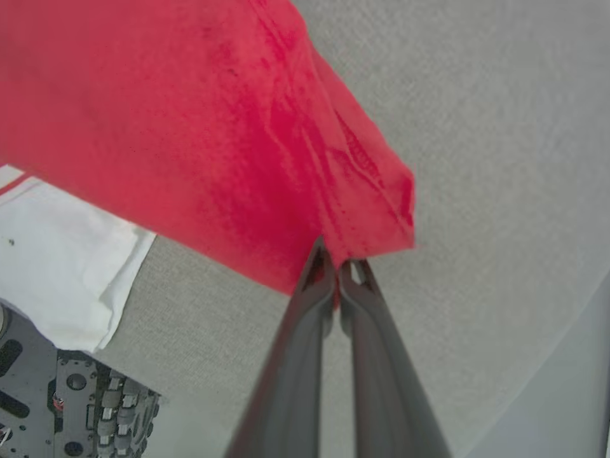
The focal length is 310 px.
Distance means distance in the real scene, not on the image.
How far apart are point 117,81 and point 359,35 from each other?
0.153 metres

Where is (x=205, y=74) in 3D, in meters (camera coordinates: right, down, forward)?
(-0.059, -0.092, 0.188)

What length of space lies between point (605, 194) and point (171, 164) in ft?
1.239

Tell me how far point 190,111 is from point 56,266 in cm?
13.7

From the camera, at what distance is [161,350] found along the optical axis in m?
0.236

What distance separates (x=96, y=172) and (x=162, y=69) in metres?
0.073

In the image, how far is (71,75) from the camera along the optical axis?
184 mm

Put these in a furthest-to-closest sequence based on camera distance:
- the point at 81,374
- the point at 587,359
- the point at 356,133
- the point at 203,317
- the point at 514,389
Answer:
1. the point at 587,359
2. the point at 81,374
3. the point at 514,389
4. the point at 203,317
5. the point at 356,133

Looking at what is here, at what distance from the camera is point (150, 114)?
0.624 ft

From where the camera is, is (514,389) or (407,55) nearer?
(407,55)

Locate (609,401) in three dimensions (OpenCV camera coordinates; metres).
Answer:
(0.864, 0.492, 0.789)

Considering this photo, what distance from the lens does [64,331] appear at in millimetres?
228

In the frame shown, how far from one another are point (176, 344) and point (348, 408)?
0.483 feet

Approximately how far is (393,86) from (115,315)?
25.2cm

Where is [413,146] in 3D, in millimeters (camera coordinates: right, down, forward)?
(80, -61, 225)

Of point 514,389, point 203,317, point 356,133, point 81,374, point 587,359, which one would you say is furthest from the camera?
point 587,359

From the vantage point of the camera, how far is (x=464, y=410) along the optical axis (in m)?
0.275

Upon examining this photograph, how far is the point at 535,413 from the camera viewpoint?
2.498 feet

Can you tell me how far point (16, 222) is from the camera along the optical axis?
8.20 inches

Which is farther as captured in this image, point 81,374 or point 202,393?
point 81,374

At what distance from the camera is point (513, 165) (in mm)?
244

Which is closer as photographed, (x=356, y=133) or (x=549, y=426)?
(x=356, y=133)

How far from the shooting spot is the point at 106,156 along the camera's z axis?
0.195 meters
